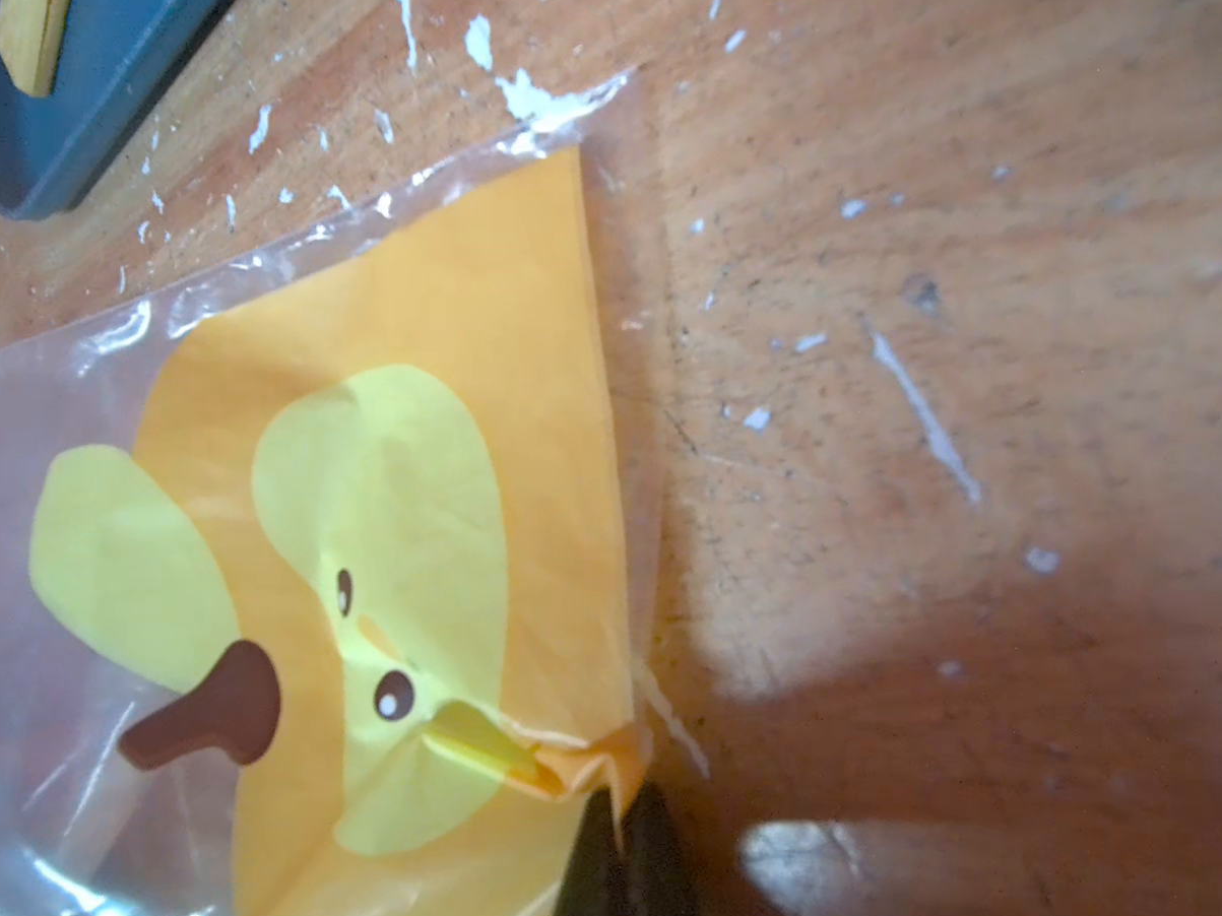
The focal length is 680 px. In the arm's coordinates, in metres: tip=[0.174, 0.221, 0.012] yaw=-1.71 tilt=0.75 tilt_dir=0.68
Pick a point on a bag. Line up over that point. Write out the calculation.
Bag: pixel (360, 580)
Where the gripper would land: (648, 814)
Offset right in the image ~ -0.057 m
Offset up in the image ~ 0.026 m
Image right, in the arm's axes = (cos(yaw), sin(yaw)) = (cos(-1.71), sin(-1.71)) = (-0.139, -0.990)
Image up, in the arm's axes = (-sin(yaw), cos(yaw)) = (0.990, -0.139)
Move = offset right * image right + offset up * image up = -0.057 * (-0.139, -0.990) + 0.026 * (0.990, -0.139) = (0.034, 0.053) m
New position = tip + move = (0.174, 0.221) + (0.034, 0.053) = (0.208, 0.274) m
Distance to move = sqrt(0.034**2 + 0.053**2) = 0.063 m
Lined up before moving (within 0.02 m)? 0.063 >= 0.02, so no
